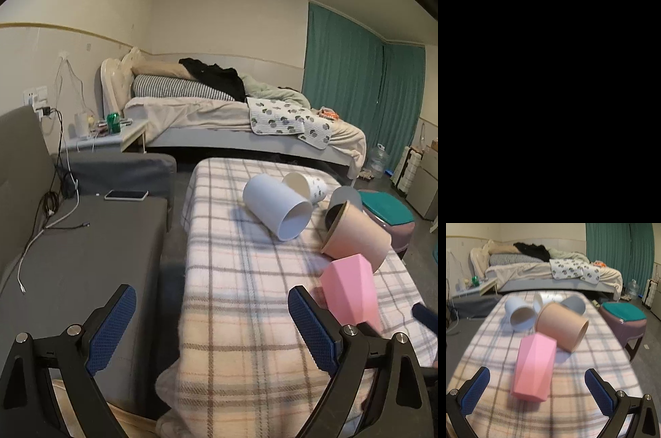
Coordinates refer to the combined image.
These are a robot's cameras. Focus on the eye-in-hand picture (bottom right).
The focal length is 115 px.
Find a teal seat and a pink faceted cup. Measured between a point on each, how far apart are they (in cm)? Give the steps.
Teal seat: at (624, 318), depth: about 41.4 cm
Pink faceted cup: at (535, 368), depth: about 15.0 cm
Gap across the image: about 42.2 cm
Depth gap = 41.4 - 15.0 = 26.4 cm
Straight-line distance = sqrt(gap across the image^2 + depth gap^2) = sqrt(42.2^2 + 26.4^2) = 49.8 cm
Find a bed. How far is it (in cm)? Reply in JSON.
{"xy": [547, 274], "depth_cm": 128.8}
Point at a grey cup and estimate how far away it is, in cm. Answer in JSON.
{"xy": [575, 304], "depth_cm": 28.5}
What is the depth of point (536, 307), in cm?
37.2
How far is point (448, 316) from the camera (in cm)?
72.8
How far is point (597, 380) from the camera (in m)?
0.08
